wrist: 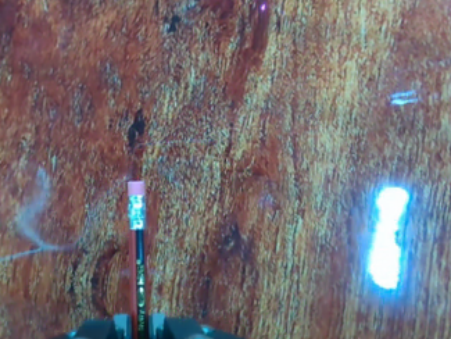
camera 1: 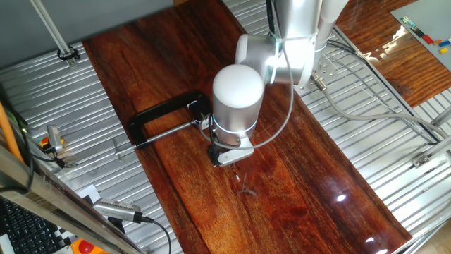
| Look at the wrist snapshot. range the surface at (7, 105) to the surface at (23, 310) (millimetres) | 100 |
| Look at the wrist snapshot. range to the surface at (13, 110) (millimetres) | 293 |
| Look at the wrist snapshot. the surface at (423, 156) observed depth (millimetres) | 320 |
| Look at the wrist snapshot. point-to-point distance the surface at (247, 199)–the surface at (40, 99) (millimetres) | 112 |
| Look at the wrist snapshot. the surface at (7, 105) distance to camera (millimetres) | 293 |
